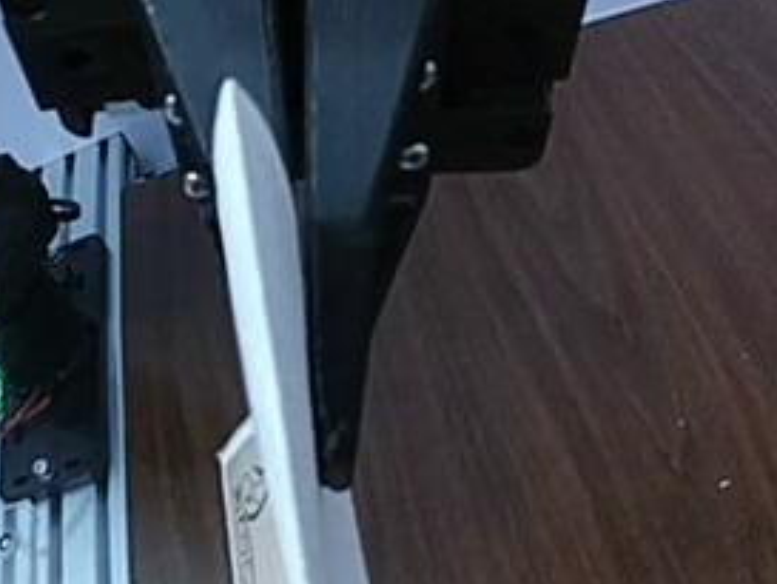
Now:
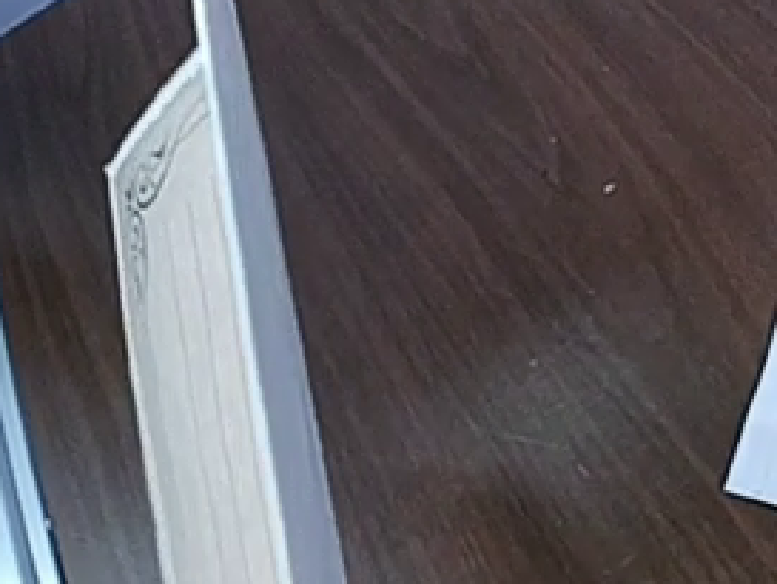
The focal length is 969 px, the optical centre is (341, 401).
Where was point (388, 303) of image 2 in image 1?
[497, 555]
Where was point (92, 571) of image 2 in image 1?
out of view
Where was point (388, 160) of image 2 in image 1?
[523, 409]
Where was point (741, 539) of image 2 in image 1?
out of view
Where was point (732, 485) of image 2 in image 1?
out of view
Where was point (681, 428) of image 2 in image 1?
out of view
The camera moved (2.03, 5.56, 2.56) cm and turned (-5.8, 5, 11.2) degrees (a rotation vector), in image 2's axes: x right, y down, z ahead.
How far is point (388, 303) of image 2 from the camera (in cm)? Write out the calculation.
In image 1: (497, 555)
Lens distortion: small
With the camera's turn undone = (497, 555) rotated by (5.8, -5, -11.2) degrees = (427, 431)
Disparity in y = 431 − 303 = 128 px
Pixels from centre = 431 − 401 = 30 px
Depth = (focal length × move down − pixels from centre × move ahead) / disparity = (969 × 5.56 − 30 × 2.56) / 128 = (5387.64 − 76.8) / 128 = 5310.84 / 128 = 41.5 cm
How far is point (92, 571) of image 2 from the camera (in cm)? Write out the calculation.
In image 1: out of view, so can't triangulate
Estimated depth ≈ 40.2 cm
